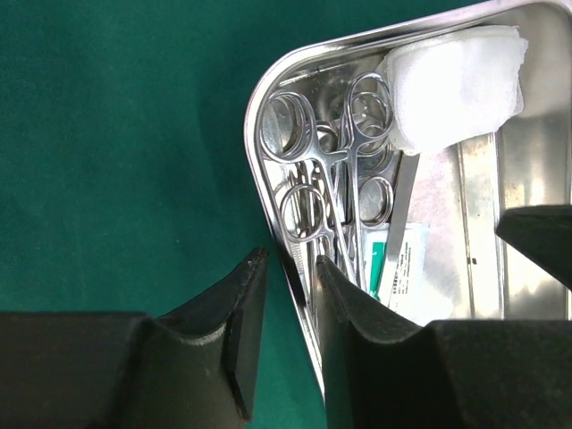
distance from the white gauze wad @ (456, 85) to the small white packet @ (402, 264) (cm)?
Measured in 3D, the distance from the white gauze wad @ (456, 85) to the small white packet @ (402, 264) is 9.6 cm.
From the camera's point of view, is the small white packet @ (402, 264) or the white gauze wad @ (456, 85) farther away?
In this photo, of the white gauze wad @ (456, 85) and the small white packet @ (402, 264), the more distant one is the small white packet.
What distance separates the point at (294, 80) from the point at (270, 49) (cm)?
The Euclidean distance from the point at (294, 80) to the point at (270, 49) measures 1.7 cm.
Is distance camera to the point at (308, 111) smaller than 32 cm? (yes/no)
yes
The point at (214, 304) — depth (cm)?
The estimated depth of the point at (214, 304) from the camera is 8.7 cm.
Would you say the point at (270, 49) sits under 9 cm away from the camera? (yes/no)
no
